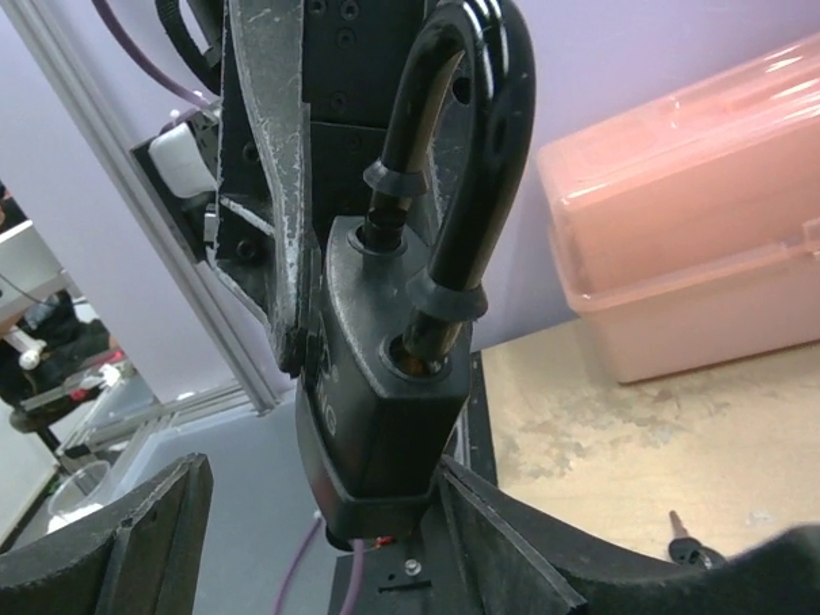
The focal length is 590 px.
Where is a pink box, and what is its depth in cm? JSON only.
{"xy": [716, 190], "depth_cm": 46.3}
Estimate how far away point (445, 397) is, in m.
0.101
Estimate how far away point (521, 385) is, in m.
0.665
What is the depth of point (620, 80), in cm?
62.0
